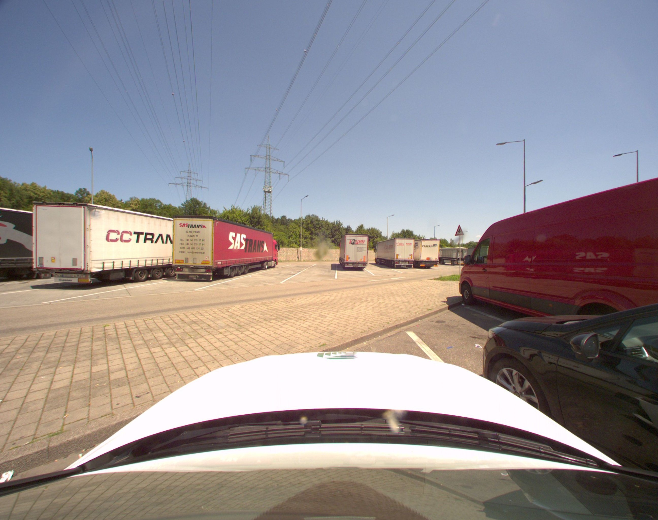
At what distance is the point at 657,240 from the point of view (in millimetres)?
3026

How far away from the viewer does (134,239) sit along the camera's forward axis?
13999 mm

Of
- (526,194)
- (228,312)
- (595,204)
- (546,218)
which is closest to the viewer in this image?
(595,204)

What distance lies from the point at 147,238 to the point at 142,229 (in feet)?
1.99

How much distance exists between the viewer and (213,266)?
15.2 m

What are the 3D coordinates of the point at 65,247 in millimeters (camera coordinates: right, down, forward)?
(-12492, -510, 11456)

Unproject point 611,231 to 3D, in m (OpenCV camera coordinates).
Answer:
(4.03, -0.39, 3.56)

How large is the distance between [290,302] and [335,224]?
5437 centimetres

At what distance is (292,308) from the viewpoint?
6921 mm

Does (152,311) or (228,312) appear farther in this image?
(152,311)

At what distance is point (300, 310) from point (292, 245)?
44436 millimetres

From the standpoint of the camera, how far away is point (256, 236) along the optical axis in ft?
74.3

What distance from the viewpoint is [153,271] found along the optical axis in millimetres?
15606

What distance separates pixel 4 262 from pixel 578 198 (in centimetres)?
2361

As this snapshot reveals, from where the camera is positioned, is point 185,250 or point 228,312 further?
point 185,250

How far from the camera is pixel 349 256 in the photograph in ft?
87.8

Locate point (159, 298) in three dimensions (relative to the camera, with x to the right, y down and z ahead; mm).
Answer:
(-6833, 1549, 9636)

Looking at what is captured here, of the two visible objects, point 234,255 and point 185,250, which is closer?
point 185,250

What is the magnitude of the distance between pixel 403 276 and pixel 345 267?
1017 cm

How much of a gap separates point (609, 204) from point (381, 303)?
529 cm

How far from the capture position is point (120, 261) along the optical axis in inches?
516

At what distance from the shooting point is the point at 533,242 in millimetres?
5103

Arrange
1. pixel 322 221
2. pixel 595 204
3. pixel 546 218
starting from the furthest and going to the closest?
pixel 322 221, pixel 546 218, pixel 595 204
